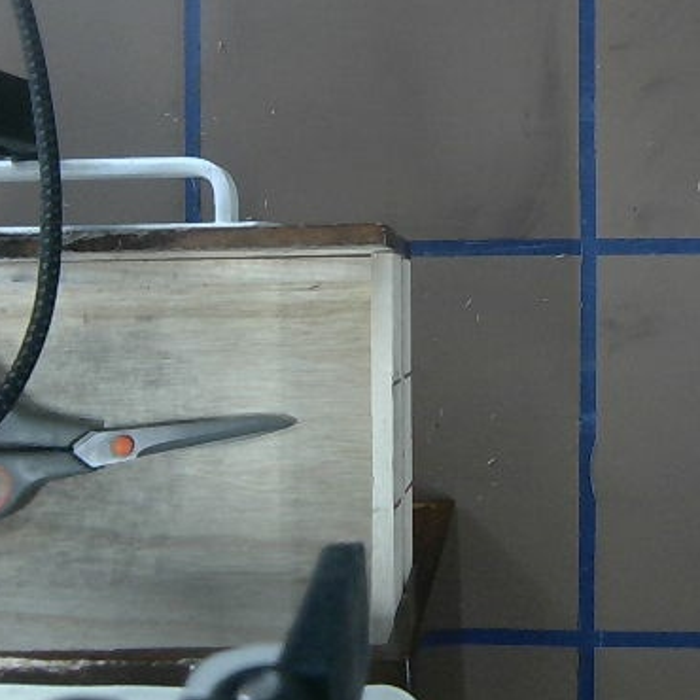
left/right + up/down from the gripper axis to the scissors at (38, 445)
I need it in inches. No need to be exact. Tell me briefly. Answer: Shift 9 in to the left and 2 in down.
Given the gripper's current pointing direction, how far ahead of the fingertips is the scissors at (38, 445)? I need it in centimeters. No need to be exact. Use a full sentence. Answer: The forward offset of the scissors at (38, 445) from the gripper's fingertips along the gripper's axis is 26 cm.
